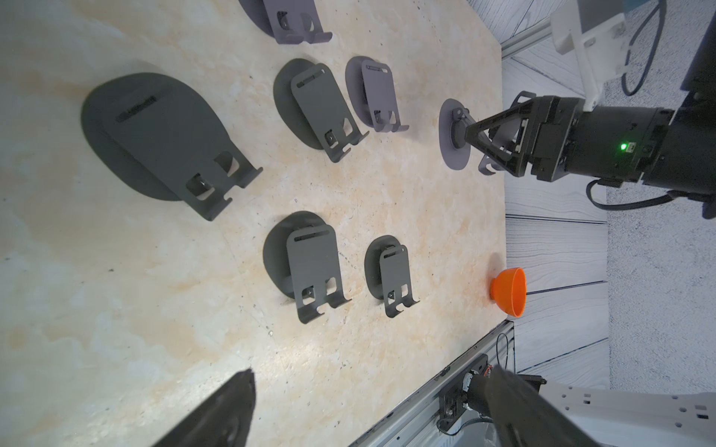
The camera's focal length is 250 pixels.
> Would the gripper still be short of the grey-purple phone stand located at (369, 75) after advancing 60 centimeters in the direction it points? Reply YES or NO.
NO.
